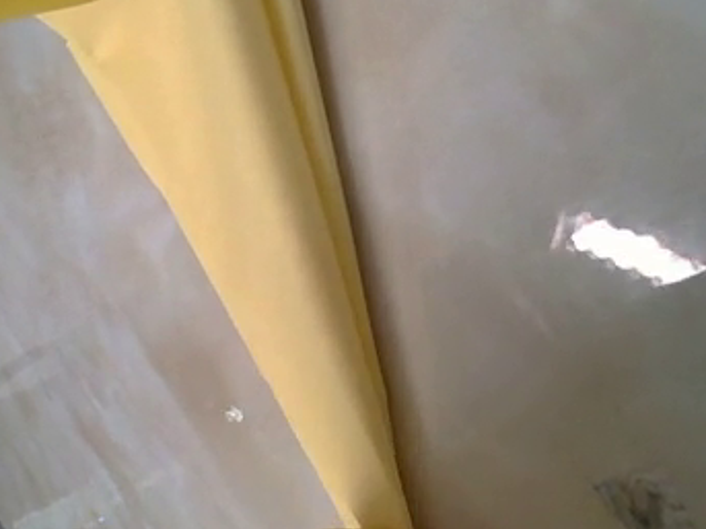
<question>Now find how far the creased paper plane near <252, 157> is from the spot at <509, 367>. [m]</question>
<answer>approximately 0.032 meters</answer>
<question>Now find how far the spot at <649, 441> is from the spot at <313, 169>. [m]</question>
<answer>approximately 0.039 meters</answer>
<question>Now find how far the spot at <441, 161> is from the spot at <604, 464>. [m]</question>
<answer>approximately 0.028 meters</answer>
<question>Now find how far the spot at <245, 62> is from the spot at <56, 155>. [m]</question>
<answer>approximately 0.073 meters</answer>
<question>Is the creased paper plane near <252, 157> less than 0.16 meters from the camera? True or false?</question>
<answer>true</answer>
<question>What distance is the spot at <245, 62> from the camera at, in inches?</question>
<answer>approximately 3.0 inches</answer>
